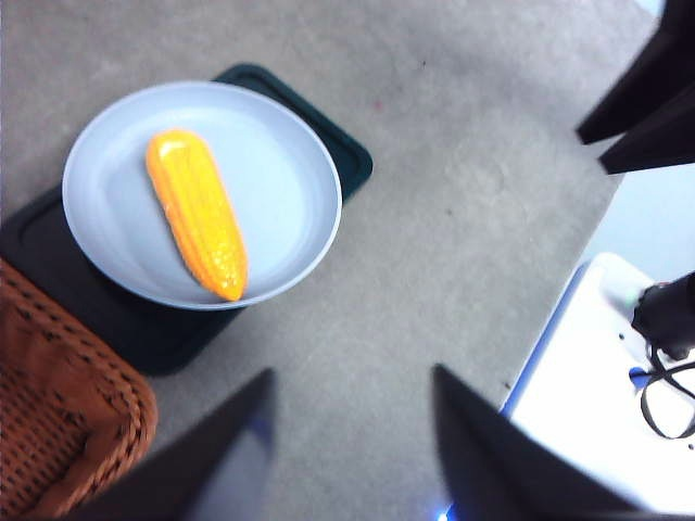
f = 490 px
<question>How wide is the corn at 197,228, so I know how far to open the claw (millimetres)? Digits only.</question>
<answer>47</answer>
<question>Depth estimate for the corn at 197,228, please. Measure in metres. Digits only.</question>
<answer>0.35</answer>
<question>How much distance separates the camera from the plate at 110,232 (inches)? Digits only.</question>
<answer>14</answer>
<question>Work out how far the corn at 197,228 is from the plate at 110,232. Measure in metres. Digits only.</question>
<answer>0.07</answer>
